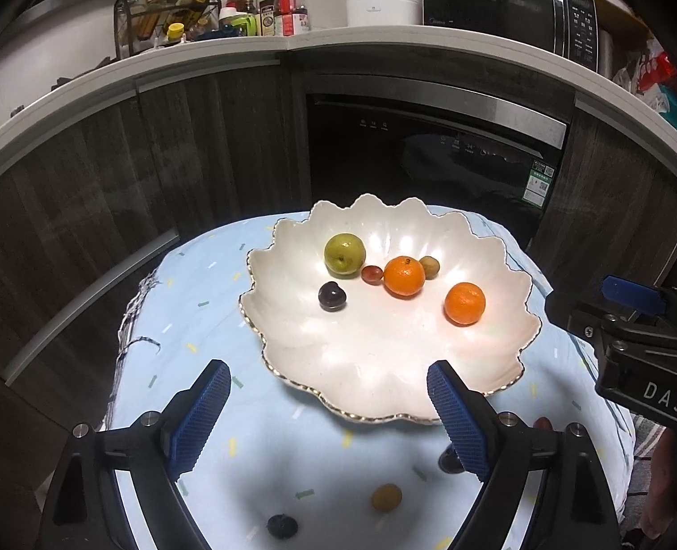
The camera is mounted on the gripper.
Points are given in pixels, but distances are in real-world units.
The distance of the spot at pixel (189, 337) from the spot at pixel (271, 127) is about 22.1in.
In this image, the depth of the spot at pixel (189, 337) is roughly 10.2in.
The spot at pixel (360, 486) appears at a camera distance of 6.3in.
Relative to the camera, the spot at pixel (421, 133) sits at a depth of 19.0in.
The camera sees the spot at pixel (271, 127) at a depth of 23.9in.
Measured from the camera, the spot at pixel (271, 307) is 9.8in away.
